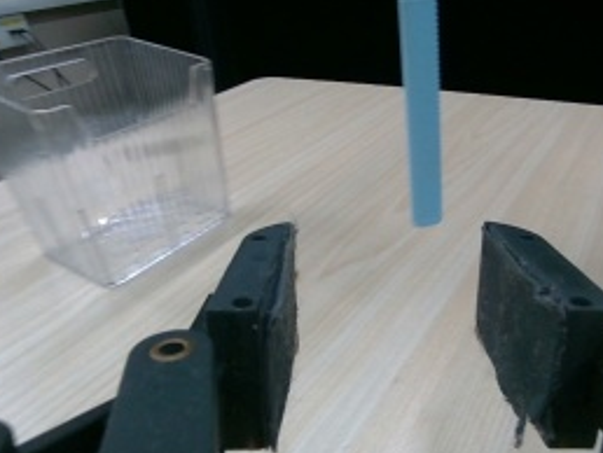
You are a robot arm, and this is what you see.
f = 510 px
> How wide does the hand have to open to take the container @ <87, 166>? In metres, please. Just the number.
0.12
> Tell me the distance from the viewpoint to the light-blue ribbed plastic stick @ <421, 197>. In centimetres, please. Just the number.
18
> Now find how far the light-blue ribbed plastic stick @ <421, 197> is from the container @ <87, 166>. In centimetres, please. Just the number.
17
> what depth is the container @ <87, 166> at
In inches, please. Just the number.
10
